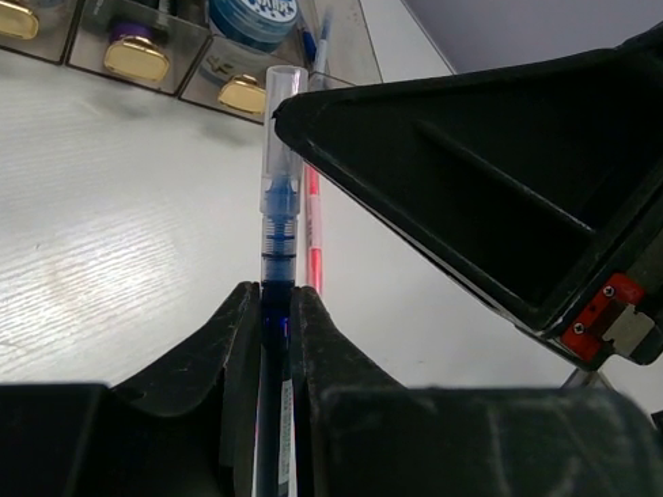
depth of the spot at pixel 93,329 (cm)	27.7
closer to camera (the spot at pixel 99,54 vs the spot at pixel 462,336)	spot at pixel 99,54
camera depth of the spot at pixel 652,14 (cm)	58.0
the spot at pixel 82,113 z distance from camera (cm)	33.2
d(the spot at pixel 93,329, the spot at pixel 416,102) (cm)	22.0
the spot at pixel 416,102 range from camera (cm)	13.6
